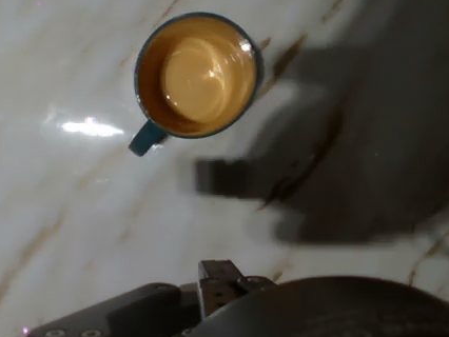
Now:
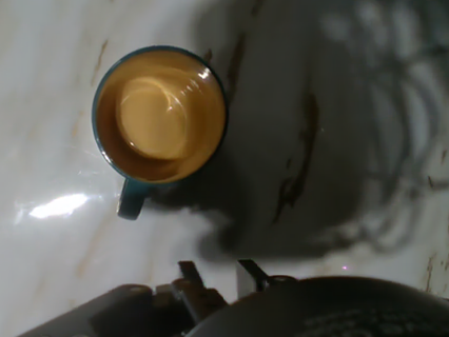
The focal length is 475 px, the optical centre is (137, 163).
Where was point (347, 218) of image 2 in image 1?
[325, 231]
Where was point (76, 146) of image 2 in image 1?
[118, 78]
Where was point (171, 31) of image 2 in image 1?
[242, 8]
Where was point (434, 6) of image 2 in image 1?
out of view
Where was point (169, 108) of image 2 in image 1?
[211, 75]
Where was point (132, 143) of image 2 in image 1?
[167, 94]
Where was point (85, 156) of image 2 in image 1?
[123, 89]
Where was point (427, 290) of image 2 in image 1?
hidden
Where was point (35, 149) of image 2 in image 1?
[83, 66]
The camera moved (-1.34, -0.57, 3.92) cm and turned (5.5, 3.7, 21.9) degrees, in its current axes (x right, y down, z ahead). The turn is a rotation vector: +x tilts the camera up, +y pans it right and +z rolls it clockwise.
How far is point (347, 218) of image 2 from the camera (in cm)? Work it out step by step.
Same point in image 1: (325, 231)
Lens distortion: small
With the camera's turn undone = (325, 231) rotated by (-5.5, -3.7, -21.9) degrees = (313, 206)
Parallax in x = 313 - 347 = -34 px
Pixels from centre = 313 - 137 = 176 px
Depth = (focal length × move right - pixels from centre × move ahead) / parallax = (475 × (-1.34) - 176 × 3.92) / (-34) = (-636.5 - 689.92) / (-34) = -1326.42 / (-34) = 39.0 cm
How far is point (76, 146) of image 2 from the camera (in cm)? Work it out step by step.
Same point in image 1: (118, 78)
Lens distortion: small
With the camera's turn undone = (118, 78) rotated by (-5.5, -3.7, -21.9) degrees = (67, 142)
Parallax in x = 67 - 76 = -9 px, too small to triangulate
Estimated depth ≈ 38.1 cm
